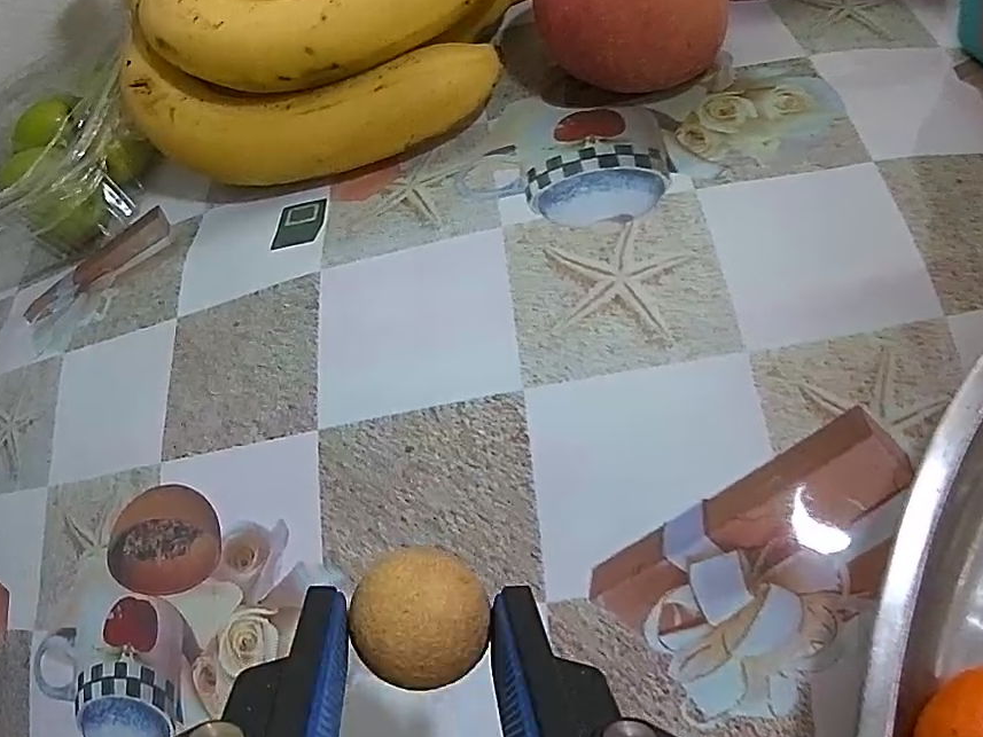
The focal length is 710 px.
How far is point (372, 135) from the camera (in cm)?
24.7
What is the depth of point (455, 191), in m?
0.242
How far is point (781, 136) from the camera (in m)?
0.203
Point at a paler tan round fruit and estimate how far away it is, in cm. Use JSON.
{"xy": [416, 609], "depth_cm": 11.6}
